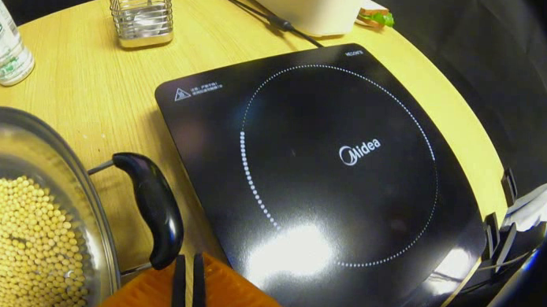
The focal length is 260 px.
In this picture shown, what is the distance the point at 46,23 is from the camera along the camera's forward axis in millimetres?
256

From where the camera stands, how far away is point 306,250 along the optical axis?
15.1cm

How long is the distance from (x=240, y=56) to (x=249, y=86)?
0.116 m

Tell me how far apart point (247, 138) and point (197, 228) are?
87 millimetres

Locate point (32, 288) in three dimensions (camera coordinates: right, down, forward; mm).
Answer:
(-172, 132, 101)

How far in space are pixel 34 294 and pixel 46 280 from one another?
2.2 centimetres

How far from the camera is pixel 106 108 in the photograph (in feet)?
0.694

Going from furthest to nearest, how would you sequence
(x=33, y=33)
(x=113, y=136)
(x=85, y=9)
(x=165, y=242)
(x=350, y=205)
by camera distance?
(x=85, y=9)
(x=33, y=33)
(x=113, y=136)
(x=350, y=205)
(x=165, y=242)

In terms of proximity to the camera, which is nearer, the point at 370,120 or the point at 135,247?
the point at 135,247

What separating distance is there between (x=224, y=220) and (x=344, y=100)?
6.17 inches

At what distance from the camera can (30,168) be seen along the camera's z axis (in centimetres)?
13.7

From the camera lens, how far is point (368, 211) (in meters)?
0.175

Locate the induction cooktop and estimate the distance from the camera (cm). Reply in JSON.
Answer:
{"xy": [323, 169], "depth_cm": 18.1}

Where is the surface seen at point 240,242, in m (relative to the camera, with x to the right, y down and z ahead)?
(-0.017, 0.061, 0.142)

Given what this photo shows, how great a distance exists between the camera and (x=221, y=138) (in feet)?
0.563

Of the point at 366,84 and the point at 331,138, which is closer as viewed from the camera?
the point at 331,138

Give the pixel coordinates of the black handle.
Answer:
(155, 208)

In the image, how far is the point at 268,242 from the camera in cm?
14.7

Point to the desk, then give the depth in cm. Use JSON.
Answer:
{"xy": [94, 75], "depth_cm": 22.8}

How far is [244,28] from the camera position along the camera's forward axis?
1.066ft
